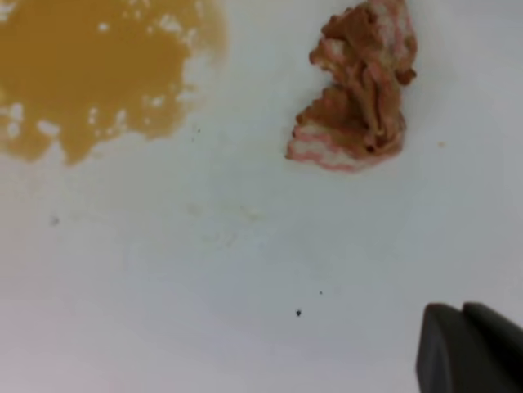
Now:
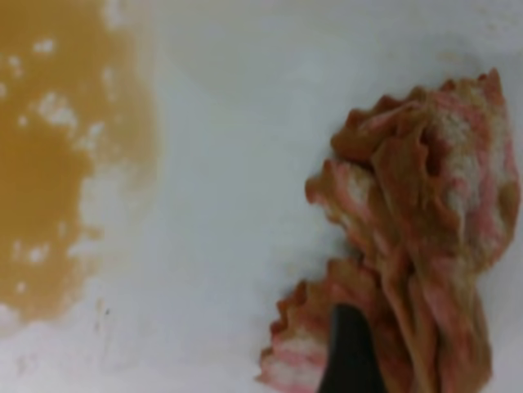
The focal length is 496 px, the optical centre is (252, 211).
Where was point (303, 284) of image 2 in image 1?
[309, 107]
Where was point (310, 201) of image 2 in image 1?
[312, 63]
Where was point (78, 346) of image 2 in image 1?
[181, 153]
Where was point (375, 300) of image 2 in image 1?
[348, 103]
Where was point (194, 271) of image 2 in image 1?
[247, 105]
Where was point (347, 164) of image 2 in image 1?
[331, 38]
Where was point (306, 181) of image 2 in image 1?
[309, 53]
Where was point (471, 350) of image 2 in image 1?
[391, 90]
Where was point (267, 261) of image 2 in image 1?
[288, 97]
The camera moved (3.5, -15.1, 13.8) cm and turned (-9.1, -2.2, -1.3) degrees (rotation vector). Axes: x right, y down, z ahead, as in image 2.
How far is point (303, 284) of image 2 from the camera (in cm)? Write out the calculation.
Match in image 1: (309, 107)
Lens distortion: small
Corrected for the turn = (309, 107) rotated by (9.1, 2.2, 1.3) degrees = (335, 22)
Shift in y = 22 − 284 = -262 px
Pixels from centre = 22 − 211 = -189 px
Depth = (focal length × move down − pixels from centre × move ahead) / shift = (496 × (-15.1) − (-189) × 13.8) / (-262) = (-7489.6 − (-2608.2)) / (-262) = -4881.4 / (-262) = 18.6 cm
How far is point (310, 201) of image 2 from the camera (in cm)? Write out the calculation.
Match in image 1: (312, 63)
Lens distortion: small
Corrected for the turn = (312, 63) rotated by (9.1, 2.2, 1.3) degrees = (340, -27)
Shift in y = -27 − 201 = -228 px
Pixels from centre = -27 − 211 = -238 px
Depth = (focal length × move down − pixels from centre × move ahead) / shift = (496 × (-15.1) − (-238) × 13.8) / (-228) = (-7489.6 − (-3284.4)) / (-228) = -4205.2 / (-228) = 18.4 cm
